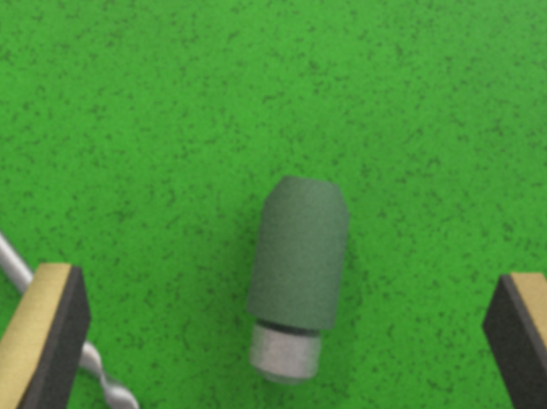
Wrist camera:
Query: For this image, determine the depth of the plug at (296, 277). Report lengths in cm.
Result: 13.9
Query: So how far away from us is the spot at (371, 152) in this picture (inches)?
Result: 6.4
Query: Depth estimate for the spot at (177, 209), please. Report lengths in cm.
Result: 15.8
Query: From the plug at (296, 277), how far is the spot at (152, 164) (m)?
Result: 0.051
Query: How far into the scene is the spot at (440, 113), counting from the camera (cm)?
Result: 16.4
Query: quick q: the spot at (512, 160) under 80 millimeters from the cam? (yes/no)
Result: no
